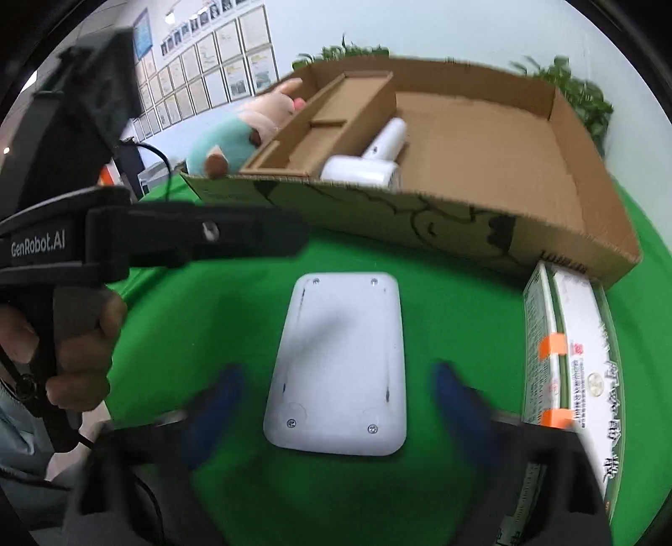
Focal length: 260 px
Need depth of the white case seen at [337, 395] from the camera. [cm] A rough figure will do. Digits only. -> 9
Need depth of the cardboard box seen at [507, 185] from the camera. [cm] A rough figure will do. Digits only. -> 20
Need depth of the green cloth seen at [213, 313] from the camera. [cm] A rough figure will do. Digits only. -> 18
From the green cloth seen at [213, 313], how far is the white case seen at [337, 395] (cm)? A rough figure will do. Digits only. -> 13
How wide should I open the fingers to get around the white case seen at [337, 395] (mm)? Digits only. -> 54
